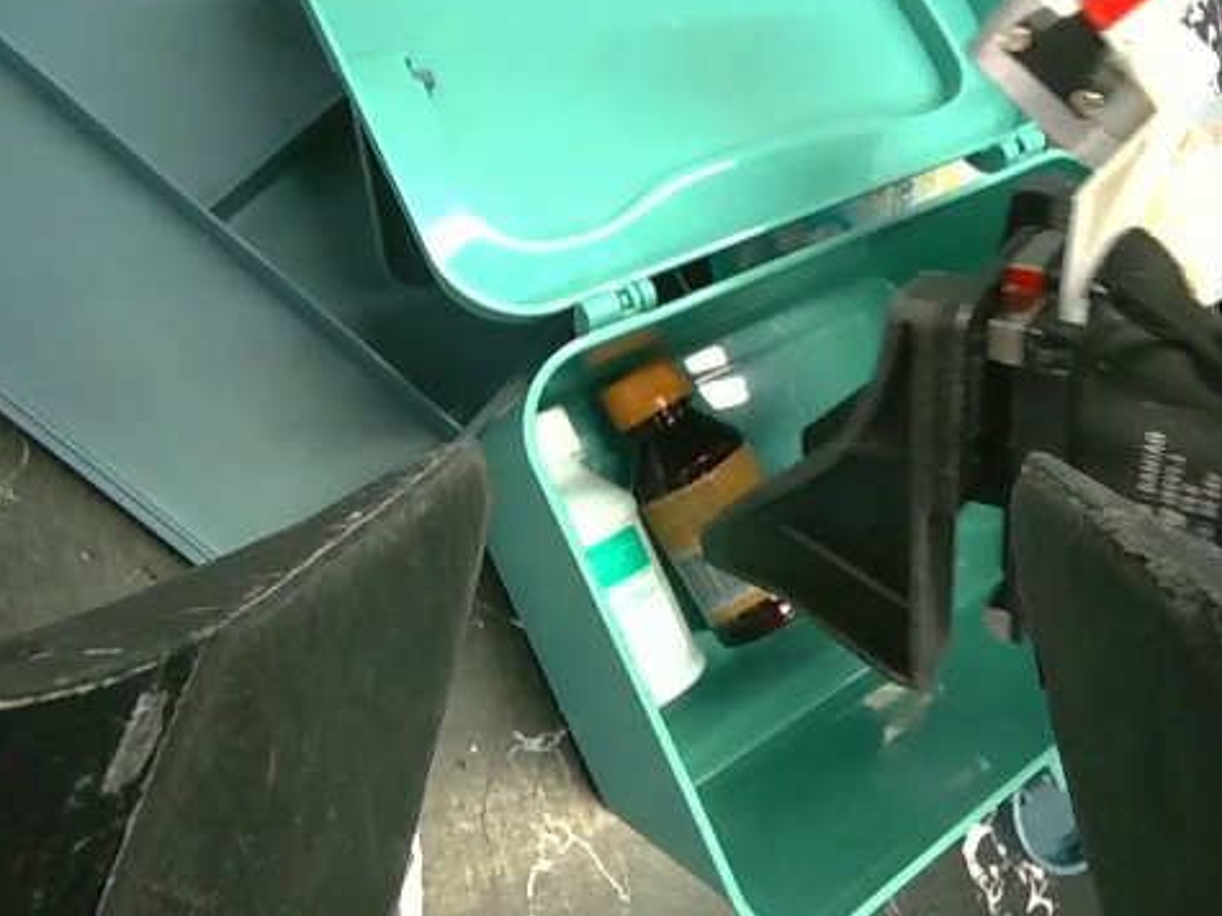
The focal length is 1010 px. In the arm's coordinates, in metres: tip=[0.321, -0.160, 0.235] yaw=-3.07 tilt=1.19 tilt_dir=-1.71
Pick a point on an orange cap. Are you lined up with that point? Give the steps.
Orange cap: pixel (657, 384)
Where the gripper would land, going straight down: (537, 535)
Gap right in the picture ≈ 0.053 m
Gap up in the picture ≈ 0.057 m
Picture right, in the arm's axes = (cos(yaw), sin(yaw)) = (cos(-3.07), sin(-3.07)) = (-0.997, -0.072)
Picture up, in the arm's axes = (-sin(yaw), cos(yaw)) = (0.072, -0.997)
Move = gap right × picture right + gap up × picture up = 0.053 × (-0.997, -0.072) + 0.057 × (0.072, -0.997) = (-0.049, -0.061) m
New position = tip + move = (0.321, -0.160) + (-0.049, -0.061) = (0.272, -0.221) m
Length of the move = √((-0.049)² + (-0.061)²) = 0.078 m
Lined up (within 0.02 m)? 0.078 ≥ 0.02, so no
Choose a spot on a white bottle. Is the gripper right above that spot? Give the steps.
White bottle: pixel (600, 508)
Where the gripper would land, going straight down: (537, 535)
Gap right in the picture ≈ 0.034 m
Gap up in the picture ≈ 0.014 m
Picture right, in the arm's axes = (cos(yaw), sin(yaw)) = (cos(-3.07), sin(-3.07)) = (-0.997, -0.072)
Picture up, in the arm's axes = (-sin(yaw), cos(yaw)) = (0.072, -0.997)
Move = gap right × picture right + gap up × picture up = 0.034 × (-0.997, -0.072) + 0.014 × (0.072, -0.997) = (-0.033, -0.016) m
New position = tip + move = (0.321, -0.160) + (-0.033, -0.016) = (0.288, -0.176) m
Length of the move = √((-0.033)² + (-0.016)²) = 0.037 m
Lined up (within 0.02 m)? 0.037 ≥ 0.02, so no
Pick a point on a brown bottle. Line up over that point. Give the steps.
Brown bottle: pixel (698, 467)
Where the gripper would land, going straight down: (537, 535)
Gap right in the picture ≈ 0.066 m
Gap up in the picture ≈ 0.029 m
Picture right, in the arm's axes = (cos(yaw), sin(yaw)) = (cos(-3.07), sin(-3.07)) = (-0.997, -0.072)
Picture up, in the arm's axes = (-sin(yaw), cos(yaw)) = (0.072, -0.997)
Move = gap right × picture right + gap up × picture up = 0.066 × (-0.997, -0.072) + 0.029 × (0.072, -0.997) = (-0.064, -0.034) m
New position = tip + move = (0.321, -0.160) + (-0.064, -0.034) = (0.257, -0.194) m
Length of the move = √((-0.064)² + (-0.034)²) = 0.072 m
Lined up already (within 0.02 m)? 0.072 ≥ 0.02, so no
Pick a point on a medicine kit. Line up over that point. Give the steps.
Medicine kit: pixel (647, 6)
Where the gripper would land, going straight down: (537, 535)
Gap right in the picture ≈ 0.025 m
Gap up in the picture ≈ 0.161 m
Picture right, in the arm's axes = (cos(yaw), sin(yaw)) = (cos(-3.07), sin(-3.07)) = (-0.997, -0.072)
Picture up, in the arm's axes = (-sin(yaw), cos(yaw)) = (0.072, -0.997)
Move = gap right × picture right + gap up × picture up = 0.025 × (-0.997, -0.072) + 0.161 × (0.072, -0.997) = (-0.013, -0.162) m
New position = tip + move = (0.321, -0.160) + (-0.013, -0.162) = (0.308, -0.322) m
Length of the move = √((-0.013)² + (-0.162)²) = 0.163 m
Lined up already (within 0.02 m)? 0.163 ≥ 0.02, so no
